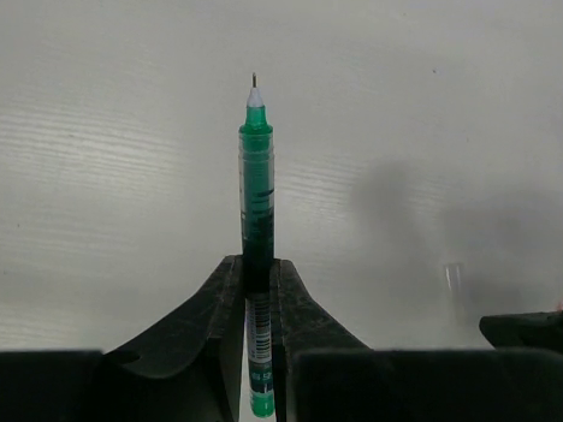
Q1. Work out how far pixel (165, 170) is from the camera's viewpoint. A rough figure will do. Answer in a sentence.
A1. Pixel (165, 170) has a depth from the camera of 30 centimeters.

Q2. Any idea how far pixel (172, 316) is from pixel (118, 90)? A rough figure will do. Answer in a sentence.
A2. Measured point to point, pixel (172, 316) and pixel (118, 90) are 24 centimeters apart.

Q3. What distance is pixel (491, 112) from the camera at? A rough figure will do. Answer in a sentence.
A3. Looking through the camera, pixel (491, 112) is about 37 centimeters away.

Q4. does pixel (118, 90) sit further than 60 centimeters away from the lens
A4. Nope

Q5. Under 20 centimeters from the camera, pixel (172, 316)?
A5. Yep

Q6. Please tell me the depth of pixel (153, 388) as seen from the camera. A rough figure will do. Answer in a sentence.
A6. Pixel (153, 388) is at a depth of 4 centimeters.

